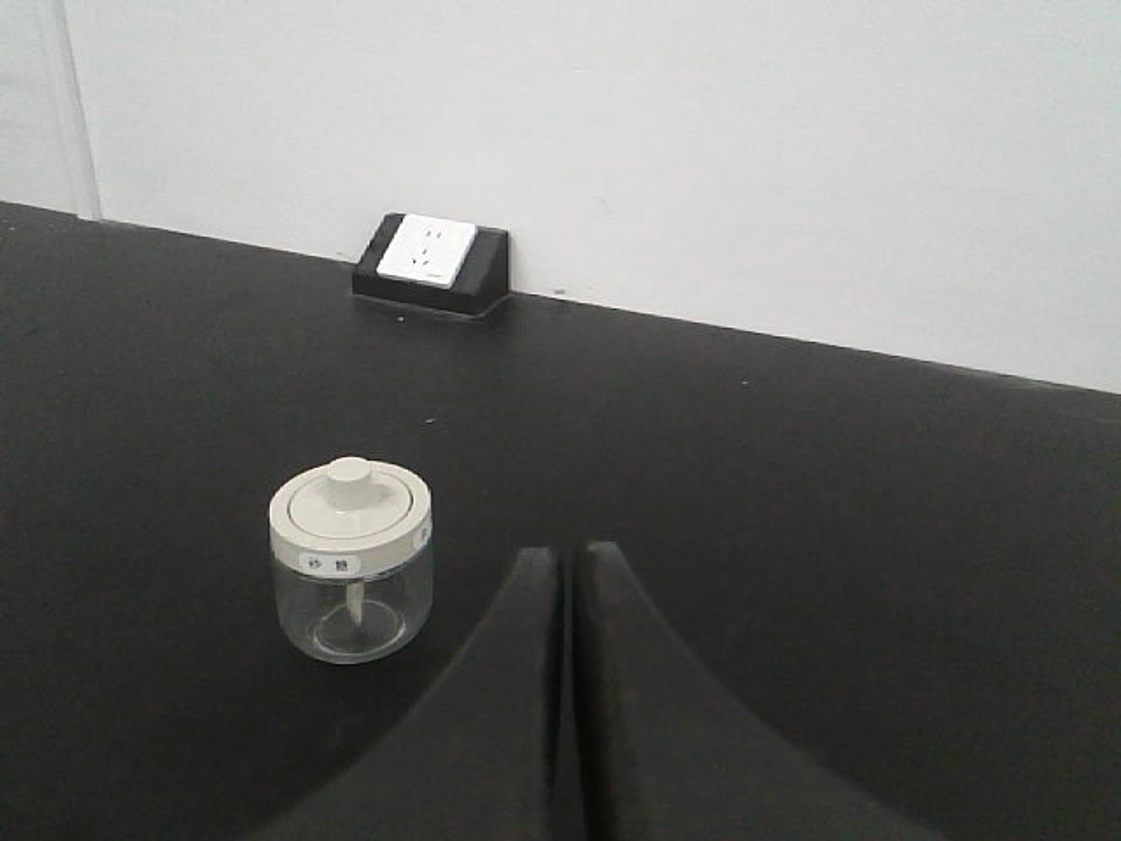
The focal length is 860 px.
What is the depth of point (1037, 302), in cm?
78.9
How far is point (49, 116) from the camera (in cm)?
108.3
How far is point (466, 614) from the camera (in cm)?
49.3
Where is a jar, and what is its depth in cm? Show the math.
Position in the image: (352, 517)
Edges: (351, 458), (351, 663)
Size in the image = 663 - 458 = 205 px
Real size ≈ 10.5 cm
Distance = focal length × real size / size in the image = 860 × 10.5 / 205 = 44.0 cm
